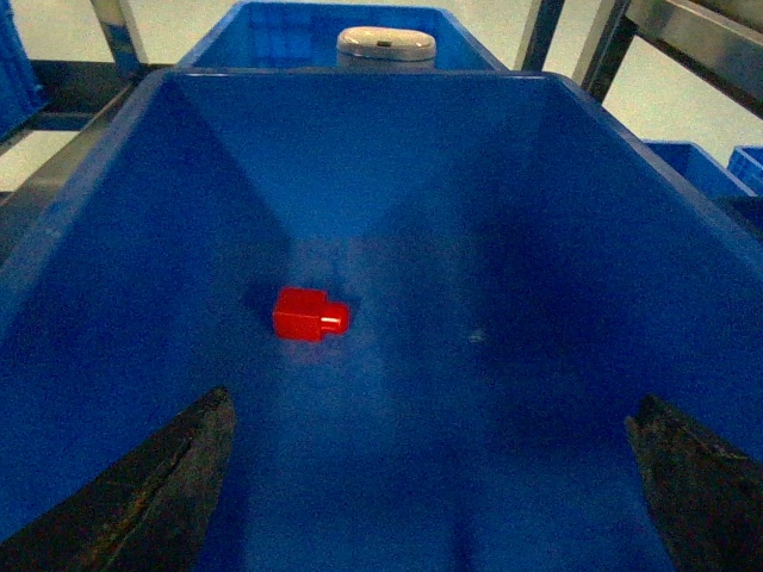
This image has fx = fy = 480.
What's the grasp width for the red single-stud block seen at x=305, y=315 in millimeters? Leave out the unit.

43

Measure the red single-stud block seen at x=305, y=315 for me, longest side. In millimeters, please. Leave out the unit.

61

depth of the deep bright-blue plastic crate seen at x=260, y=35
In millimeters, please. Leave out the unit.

761

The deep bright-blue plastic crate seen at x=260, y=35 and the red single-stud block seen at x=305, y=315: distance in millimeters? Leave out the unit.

594

